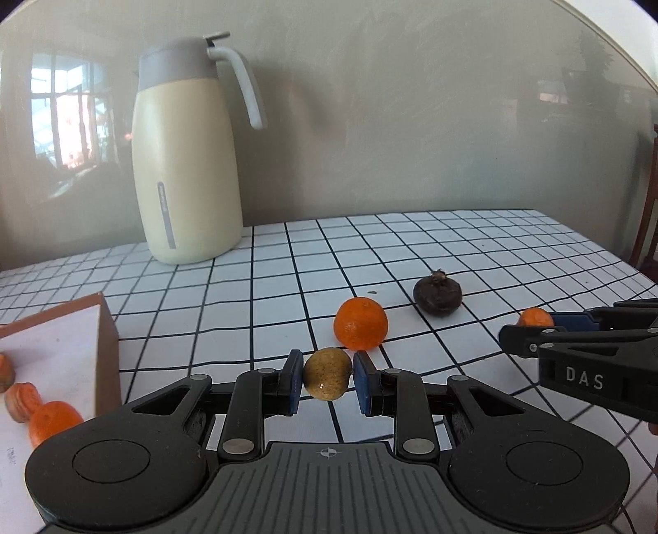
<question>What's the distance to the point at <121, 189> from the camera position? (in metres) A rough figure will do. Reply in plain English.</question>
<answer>Roughly 0.41 m.</answer>
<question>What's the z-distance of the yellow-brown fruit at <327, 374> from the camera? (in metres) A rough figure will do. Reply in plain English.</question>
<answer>Around 0.14 m.</answer>
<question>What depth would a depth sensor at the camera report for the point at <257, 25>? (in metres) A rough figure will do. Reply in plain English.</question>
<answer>0.33 m from the camera.</answer>
